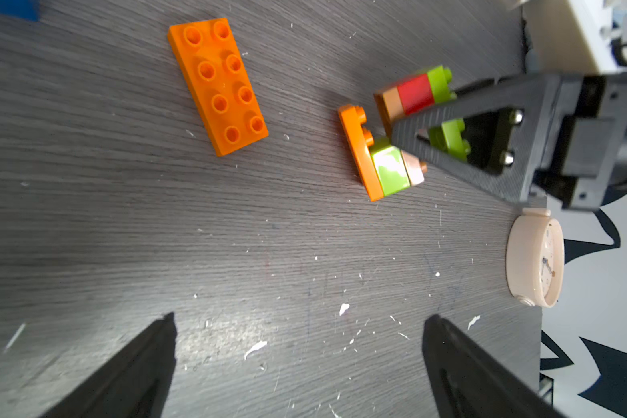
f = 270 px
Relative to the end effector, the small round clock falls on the right.
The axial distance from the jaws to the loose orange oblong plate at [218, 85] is 8.8 cm.
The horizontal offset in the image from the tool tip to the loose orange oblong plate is 4.1 cm left.
